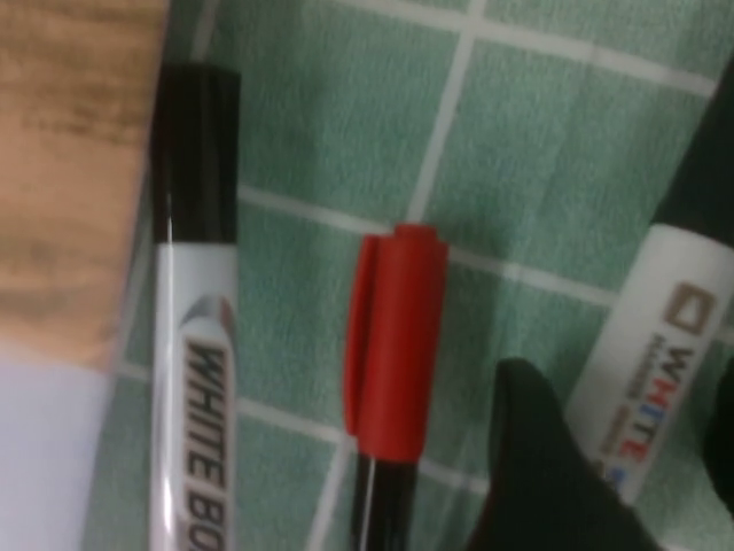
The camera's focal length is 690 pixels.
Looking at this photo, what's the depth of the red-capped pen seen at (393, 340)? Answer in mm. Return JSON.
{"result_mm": 125}
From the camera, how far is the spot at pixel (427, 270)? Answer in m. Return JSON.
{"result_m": 0.123}
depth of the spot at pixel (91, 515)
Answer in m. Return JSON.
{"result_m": 0.141}
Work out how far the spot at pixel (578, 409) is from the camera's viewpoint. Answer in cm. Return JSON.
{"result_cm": 11.5}
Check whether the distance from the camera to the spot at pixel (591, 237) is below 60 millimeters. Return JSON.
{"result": false}
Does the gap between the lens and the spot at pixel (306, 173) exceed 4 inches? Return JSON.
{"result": true}
